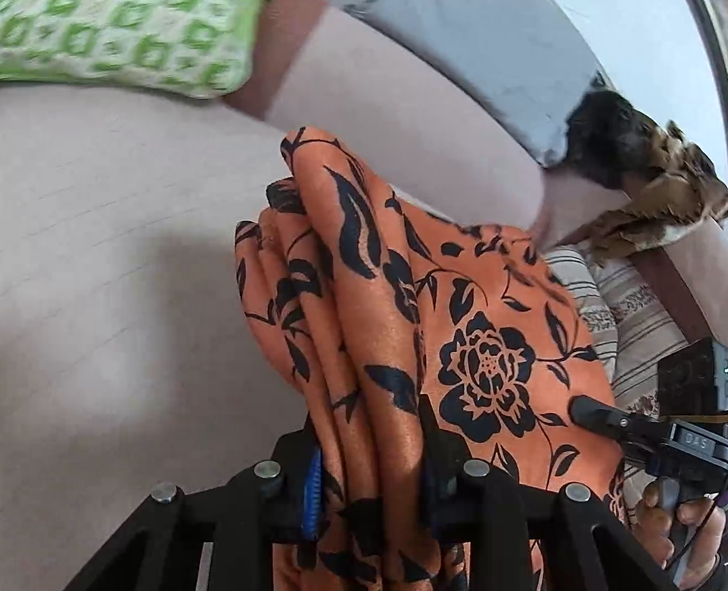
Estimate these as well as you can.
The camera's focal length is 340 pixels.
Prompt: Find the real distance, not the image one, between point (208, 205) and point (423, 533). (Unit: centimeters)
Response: Approximately 29.4 centimetres

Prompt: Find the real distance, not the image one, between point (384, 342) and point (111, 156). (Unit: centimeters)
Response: Approximately 31.5 centimetres

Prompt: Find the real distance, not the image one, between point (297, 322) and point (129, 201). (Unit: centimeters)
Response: Approximately 22.2 centimetres

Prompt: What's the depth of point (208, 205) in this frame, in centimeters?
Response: Approximately 27.8 centimetres

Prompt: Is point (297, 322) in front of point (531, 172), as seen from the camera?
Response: Yes

